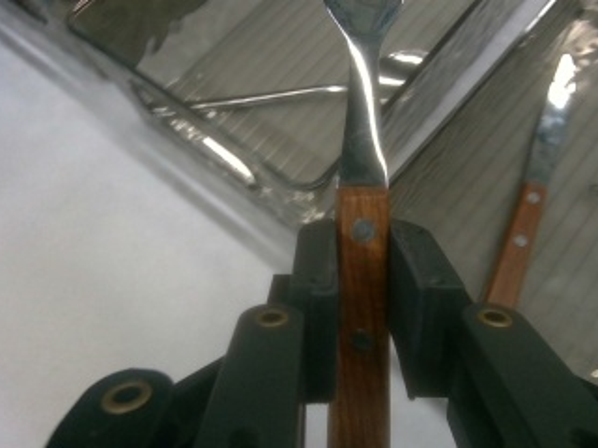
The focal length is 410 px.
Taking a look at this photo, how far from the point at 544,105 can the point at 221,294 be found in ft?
0.746

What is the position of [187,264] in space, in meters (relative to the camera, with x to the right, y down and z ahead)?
(-0.062, 0.023, 0.232)

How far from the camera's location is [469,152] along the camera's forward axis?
237 mm

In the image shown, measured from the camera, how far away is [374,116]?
89mm

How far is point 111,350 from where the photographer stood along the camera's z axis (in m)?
0.219

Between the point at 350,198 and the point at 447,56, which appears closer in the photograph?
the point at 350,198

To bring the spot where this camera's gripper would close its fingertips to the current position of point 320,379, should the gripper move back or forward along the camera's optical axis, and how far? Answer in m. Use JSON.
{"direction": "back", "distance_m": 0.042}

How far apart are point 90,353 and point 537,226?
250mm

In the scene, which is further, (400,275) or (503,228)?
(503,228)

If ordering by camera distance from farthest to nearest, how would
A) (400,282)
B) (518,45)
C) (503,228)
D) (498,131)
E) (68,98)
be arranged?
1. (68,98)
2. (518,45)
3. (498,131)
4. (503,228)
5. (400,282)

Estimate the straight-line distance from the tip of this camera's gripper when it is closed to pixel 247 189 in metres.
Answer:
0.121

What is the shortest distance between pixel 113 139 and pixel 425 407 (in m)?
0.242

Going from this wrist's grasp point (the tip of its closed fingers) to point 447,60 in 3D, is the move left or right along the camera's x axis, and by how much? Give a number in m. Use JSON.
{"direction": "right", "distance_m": 0.059}

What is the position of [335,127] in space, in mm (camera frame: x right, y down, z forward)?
(23, -60, 252)

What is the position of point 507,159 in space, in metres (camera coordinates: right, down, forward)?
(0.124, -0.038, 0.234)

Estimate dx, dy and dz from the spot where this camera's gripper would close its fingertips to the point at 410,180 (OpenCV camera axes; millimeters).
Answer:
(49, -32, 122)

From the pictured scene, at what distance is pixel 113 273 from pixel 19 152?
110 mm

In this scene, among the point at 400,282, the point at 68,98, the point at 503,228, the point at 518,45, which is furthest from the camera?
the point at 68,98

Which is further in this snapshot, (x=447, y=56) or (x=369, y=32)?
(x=447, y=56)

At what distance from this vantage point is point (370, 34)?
0.088 m

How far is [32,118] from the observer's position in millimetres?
278

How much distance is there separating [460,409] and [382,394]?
0.020 meters

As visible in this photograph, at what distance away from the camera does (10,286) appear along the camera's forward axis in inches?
9.35

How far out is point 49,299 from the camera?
0.763 feet

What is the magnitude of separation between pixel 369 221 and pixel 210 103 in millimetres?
212

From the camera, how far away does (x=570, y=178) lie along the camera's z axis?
0.226 metres

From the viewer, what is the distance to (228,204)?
0.795 feet
